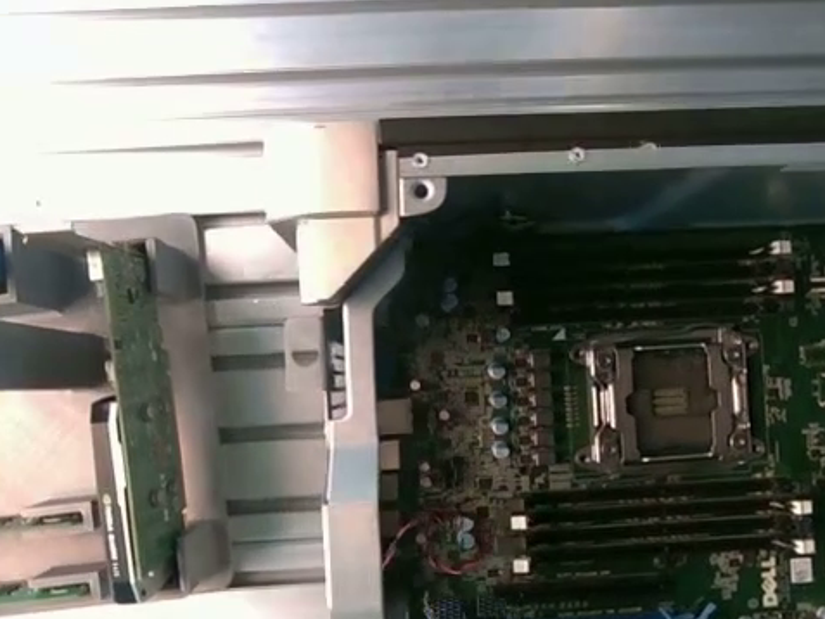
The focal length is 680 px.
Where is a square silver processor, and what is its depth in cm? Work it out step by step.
Position in the image: (670, 391)
Endpoints: (590, 403), (747, 394)
Span in pixels = √((747 − 590)² + (403 − 394)²) = 157 px
True span ≈ 8.5 cm
Distance = focal length × true span ÷ span in pixels = 680 × 8.5 ÷ 157 = 36.8 cm
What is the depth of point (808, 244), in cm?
37.1
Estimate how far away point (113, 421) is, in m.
0.294
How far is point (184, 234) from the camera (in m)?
0.375
